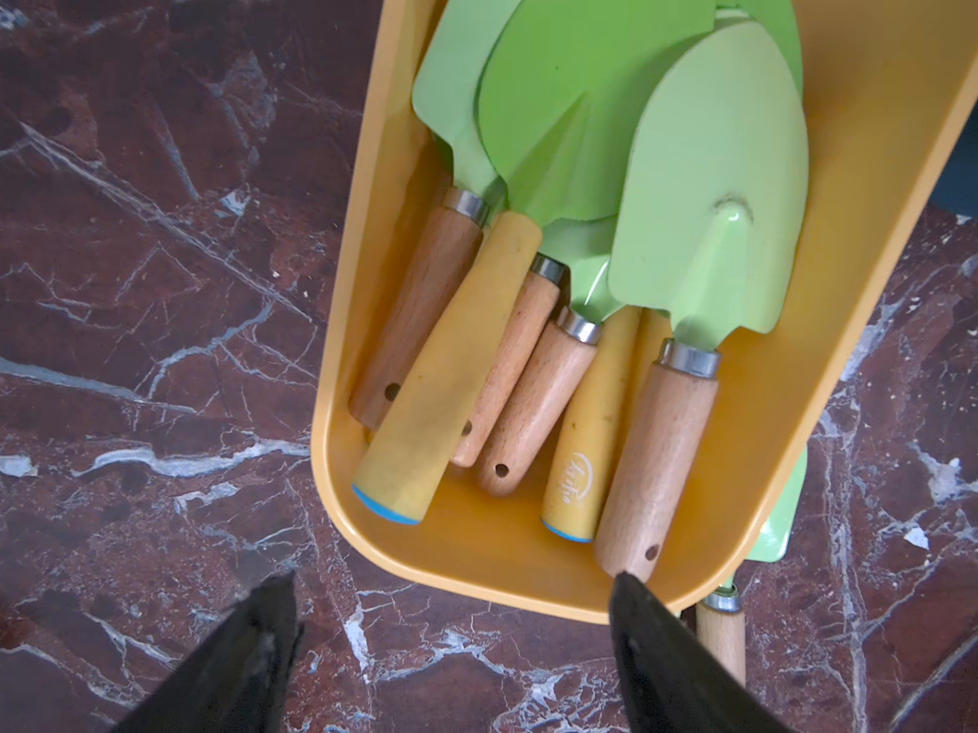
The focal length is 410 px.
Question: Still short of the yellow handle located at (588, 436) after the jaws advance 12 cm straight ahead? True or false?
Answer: false

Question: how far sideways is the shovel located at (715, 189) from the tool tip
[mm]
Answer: right 89 mm

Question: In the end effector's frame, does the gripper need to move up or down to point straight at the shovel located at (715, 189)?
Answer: up

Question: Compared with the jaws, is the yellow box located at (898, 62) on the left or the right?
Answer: right

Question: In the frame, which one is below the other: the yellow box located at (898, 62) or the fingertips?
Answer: the fingertips

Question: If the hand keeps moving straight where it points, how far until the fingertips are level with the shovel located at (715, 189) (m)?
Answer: roughly 0.086 m

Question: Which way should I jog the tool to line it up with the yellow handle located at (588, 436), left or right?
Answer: right

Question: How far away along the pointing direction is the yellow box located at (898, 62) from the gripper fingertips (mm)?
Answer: roughly 92 mm

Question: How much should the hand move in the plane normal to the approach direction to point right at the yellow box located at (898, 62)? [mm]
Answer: right 140 mm, then up 109 mm

